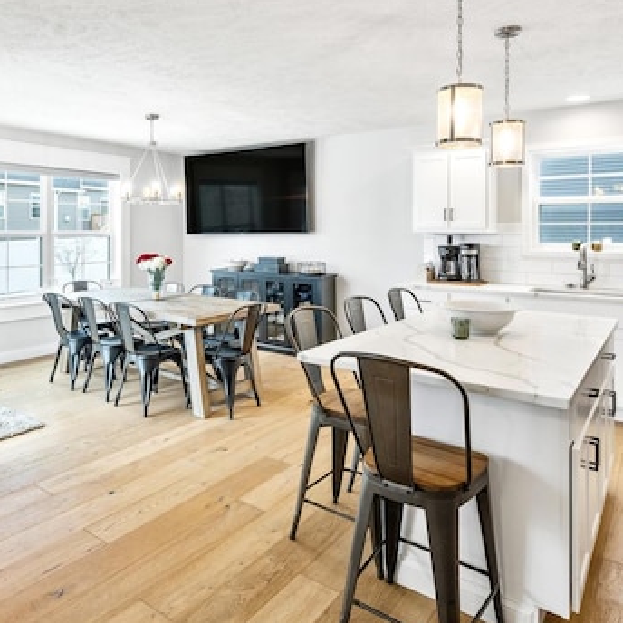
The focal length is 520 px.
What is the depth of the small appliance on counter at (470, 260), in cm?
484.8
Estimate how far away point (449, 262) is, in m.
4.922
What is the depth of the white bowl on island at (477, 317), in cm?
243.9
